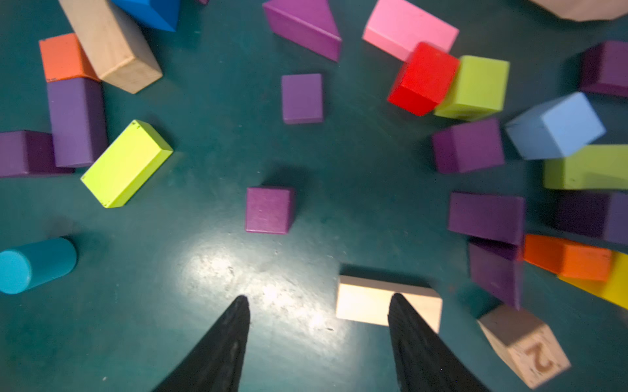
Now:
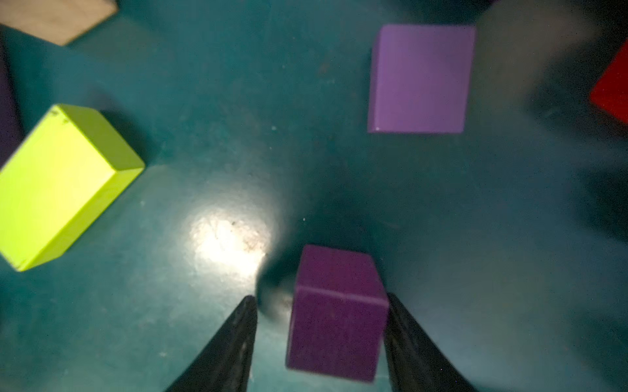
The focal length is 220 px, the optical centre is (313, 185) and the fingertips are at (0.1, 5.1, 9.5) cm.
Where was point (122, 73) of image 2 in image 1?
[163, 105]
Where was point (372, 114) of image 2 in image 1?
[282, 112]
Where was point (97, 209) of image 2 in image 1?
[148, 173]
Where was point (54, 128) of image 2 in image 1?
[132, 130]
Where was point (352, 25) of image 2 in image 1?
[275, 75]
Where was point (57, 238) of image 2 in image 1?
[127, 189]
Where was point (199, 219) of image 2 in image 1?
[201, 176]
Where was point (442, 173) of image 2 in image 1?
[326, 140]
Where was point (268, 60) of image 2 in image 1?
[236, 94]
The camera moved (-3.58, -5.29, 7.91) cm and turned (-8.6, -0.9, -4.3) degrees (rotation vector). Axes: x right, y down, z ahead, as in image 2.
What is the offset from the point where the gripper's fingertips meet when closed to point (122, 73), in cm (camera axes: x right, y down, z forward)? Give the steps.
In image 1: (163, 105)
Lens distortion: small
Without the rotation = (163, 105) rotated by (8.6, 0.9, 4.3) degrees = (165, 54)
Parallax in x = 165 - 122 = 43 px
Pixels from centre = 165 - 313 = -148 px
Depth = (focal length * move right - pixels from centre * move ahead) / parallax = (220 * (-3.58) - (-148) * 7.91) / 43 = (-787.6 - (-1170.68)) / 43 = 383.08 / 43 = 8.9 cm
Right of the camera ~ -7.8 cm
Down from the camera ~ -4.2 cm
From the fingertips = (right, down, depth) - fingertips = (-7.8, -4.2, 8.9) - (0.1, 5.1, 9.5) = (-7.9, -9.3, -0.6) cm
If I closed now, would that point be between the fingertips? no
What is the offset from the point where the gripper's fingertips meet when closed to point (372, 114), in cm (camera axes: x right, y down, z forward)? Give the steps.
In image 1: (282, 112)
Lens distortion: small
Without the rotation = (282, 112) rotated by (8.6, 0.9, 4.3) degrees = (291, 71)
Parallax in x = 291 - 372 = -81 px
Pixels from centre = 291 - 313 = -22 px
Depth = (focal length * move right - pixels from centre * move ahead) / parallax = (220 * (-3.58) - (-22) * 7.91) / (-81) = (-787.6 - (-174.02)) / (-81) = -613.58 / (-81) = 7.6 cm
Right of the camera ~ 2.0 cm
Down from the camera ~ -2.3 cm
From the fingertips = (right, down, depth) - fingertips = (2.0, -2.3, 7.6) - (0.1, 5.1, 9.5) = (1.9, -7.4, -1.9) cm
If I closed now, would that point be between the fingertips? no
